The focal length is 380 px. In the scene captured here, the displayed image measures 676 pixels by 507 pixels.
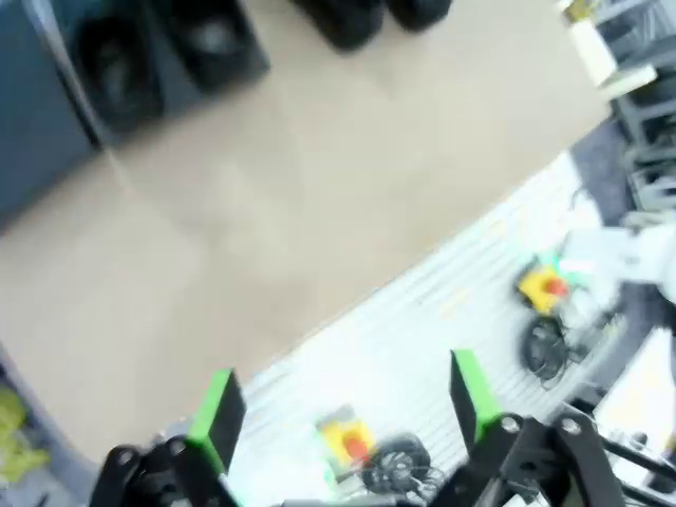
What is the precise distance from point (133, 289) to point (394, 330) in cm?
44.9

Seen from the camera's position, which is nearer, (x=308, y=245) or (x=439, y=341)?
(x=308, y=245)

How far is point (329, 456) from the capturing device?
65.2 cm

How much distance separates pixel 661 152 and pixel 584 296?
80.38 inches

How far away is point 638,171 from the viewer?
197.8 cm

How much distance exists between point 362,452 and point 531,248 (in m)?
0.549

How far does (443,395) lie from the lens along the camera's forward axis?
730mm

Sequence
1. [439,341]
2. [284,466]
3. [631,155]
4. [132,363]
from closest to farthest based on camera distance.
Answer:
[132,363]
[284,466]
[439,341]
[631,155]

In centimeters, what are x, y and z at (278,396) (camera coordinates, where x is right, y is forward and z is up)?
(-10.7, 63.4, -23.8)

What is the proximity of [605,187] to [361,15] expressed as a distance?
219.7 centimetres

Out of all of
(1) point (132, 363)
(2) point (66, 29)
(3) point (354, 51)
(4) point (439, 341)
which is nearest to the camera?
(2) point (66, 29)

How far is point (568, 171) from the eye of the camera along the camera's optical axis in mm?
800

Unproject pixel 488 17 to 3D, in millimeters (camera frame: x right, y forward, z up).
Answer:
(270, 561, 440)

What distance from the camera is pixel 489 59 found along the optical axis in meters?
0.564

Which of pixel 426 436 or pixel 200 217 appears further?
pixel 426 436

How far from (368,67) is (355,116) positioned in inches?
3.25

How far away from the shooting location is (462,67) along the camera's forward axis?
548 millimetres

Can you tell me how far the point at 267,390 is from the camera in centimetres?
62.8

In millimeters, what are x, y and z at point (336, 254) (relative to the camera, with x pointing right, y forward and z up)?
(-5, 505, 8)

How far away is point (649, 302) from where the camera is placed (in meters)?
2.103

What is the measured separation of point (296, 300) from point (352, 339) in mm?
208

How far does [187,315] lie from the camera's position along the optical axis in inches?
17.85
